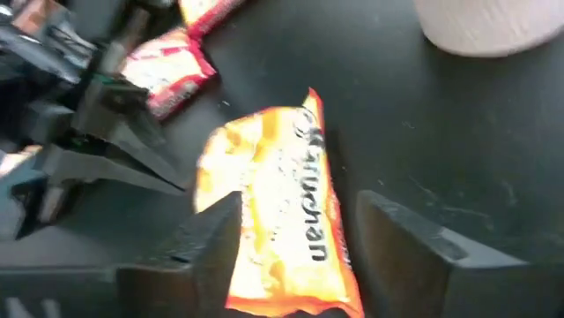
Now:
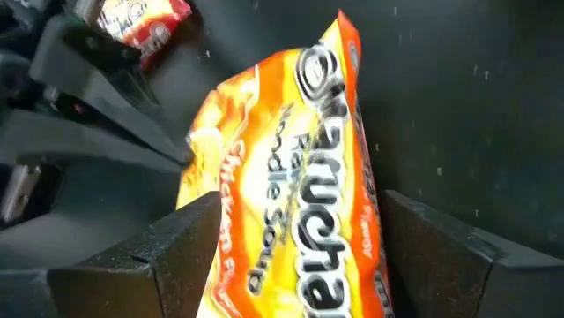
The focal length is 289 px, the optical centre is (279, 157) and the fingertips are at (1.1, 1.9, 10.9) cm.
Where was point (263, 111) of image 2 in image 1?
[266, 143]
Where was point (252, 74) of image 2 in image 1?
[253, 119]
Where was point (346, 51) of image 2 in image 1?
[319, 112]
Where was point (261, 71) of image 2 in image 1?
[262, 118]
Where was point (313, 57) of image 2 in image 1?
[300, 113]
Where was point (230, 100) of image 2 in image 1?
[237, 134]
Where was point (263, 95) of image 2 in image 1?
[265, 133]
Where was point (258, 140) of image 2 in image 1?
[264, 160]
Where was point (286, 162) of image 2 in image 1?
[287, 173]
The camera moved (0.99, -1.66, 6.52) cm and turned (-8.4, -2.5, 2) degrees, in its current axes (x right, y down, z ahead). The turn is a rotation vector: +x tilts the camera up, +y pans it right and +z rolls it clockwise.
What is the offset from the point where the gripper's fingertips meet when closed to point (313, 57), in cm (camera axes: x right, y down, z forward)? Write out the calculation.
Same point in image 1: (300, 113)
Lens distortion: small
Without the rotation = (300, 113) rotated by (8.4, 2.5, -2) degrees = (311, 67)
Parallax in y = 67 - 57 = 10 px
Pixels from centre = 67 - 157 = -90 px
Depth = (focal length × move down - pixels from centre × move ahead) / parallax = (289 × (-1.66) - (-90) × 6.52) / 10 = (-479.74 - (-586.8)) / 10 = 107.06 / 10 = 10.7 cm
Right of the camera = (x - centre x) × depth / focal length = (313 - 279) × 10.7 / 289 = 1.3 cm
Down from the camera = (y - centre y) × depth / focal length = (57 - 157) × 10.7 / 289 = -3.7 cm
From the fingertips = (right, down, depth) - fingertips = (1.3, -3.7, 10.7) - (1.1, 1.9, 10.9) = (0.2, -5.6, -0.2) cm
Between the fingers? no
